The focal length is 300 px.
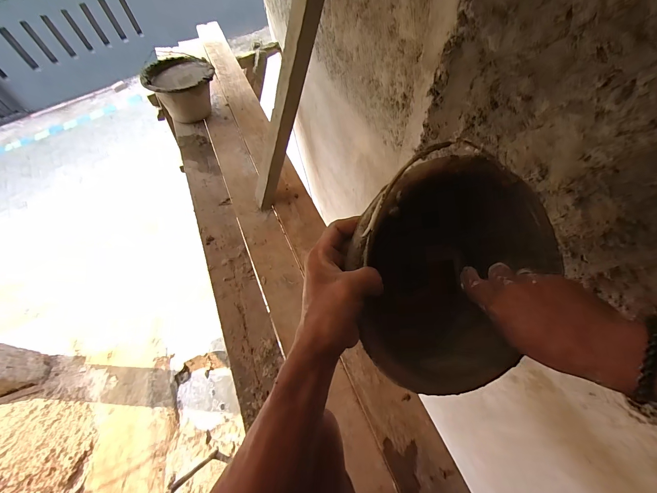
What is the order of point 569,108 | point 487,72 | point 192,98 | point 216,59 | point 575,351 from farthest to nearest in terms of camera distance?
point 216,59, point 192,98, point 487,72, point 569,108, point 575,351

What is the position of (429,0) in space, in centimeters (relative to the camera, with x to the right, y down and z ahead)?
(20.8, -50.5, 61.8)

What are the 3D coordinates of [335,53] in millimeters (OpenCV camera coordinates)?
(24, -706, 1097)

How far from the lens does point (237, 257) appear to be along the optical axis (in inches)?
33.23

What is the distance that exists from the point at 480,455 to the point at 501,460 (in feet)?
0.580

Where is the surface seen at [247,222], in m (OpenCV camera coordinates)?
(-0.249, -0.072, 0.918)

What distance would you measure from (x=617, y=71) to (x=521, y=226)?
258 mm

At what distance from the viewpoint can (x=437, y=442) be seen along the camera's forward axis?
577 mm

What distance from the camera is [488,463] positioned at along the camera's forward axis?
52.40 inches

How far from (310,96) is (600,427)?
149.0 cm

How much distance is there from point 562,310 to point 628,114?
331mm

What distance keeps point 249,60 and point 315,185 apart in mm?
830

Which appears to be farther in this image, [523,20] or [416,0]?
[416,0]

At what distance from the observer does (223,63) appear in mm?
1405

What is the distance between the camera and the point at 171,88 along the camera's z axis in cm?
104.3

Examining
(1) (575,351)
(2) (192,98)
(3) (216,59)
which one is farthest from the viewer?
(3) (216,59)

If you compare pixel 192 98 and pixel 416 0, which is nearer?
pixel 416 0

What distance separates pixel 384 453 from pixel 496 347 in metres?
0.375

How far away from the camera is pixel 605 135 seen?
42.6cm

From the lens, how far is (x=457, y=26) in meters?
0.573

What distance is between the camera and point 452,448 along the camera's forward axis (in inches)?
62.31

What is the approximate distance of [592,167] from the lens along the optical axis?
0.460m
